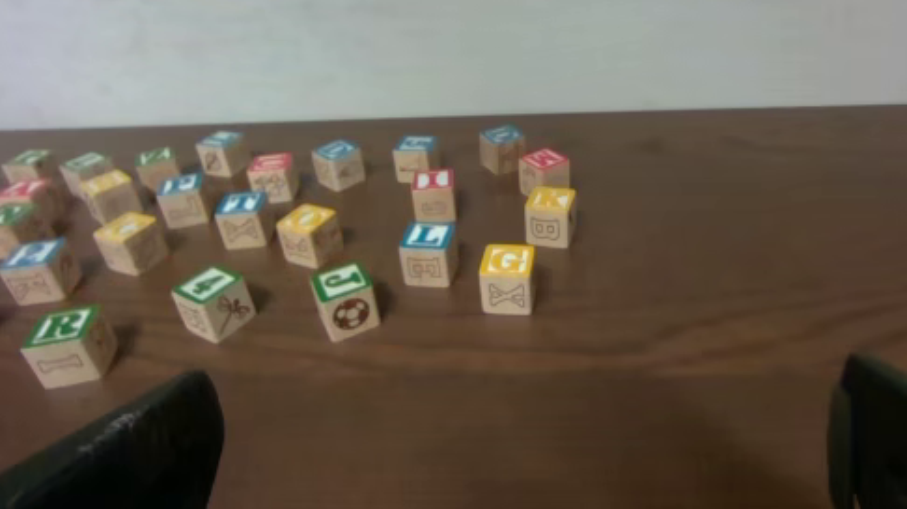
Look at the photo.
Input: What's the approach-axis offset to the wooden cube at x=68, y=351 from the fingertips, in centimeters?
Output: around 18.4 cm
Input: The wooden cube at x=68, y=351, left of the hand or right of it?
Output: left
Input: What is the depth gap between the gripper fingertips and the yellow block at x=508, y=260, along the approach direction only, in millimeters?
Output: around 238 mm
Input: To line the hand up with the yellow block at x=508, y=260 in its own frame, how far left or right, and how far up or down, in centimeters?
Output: 0.6 cm left and 10.9 cm down
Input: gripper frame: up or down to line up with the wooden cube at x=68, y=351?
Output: down
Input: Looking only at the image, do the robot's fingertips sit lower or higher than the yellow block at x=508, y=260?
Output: lower
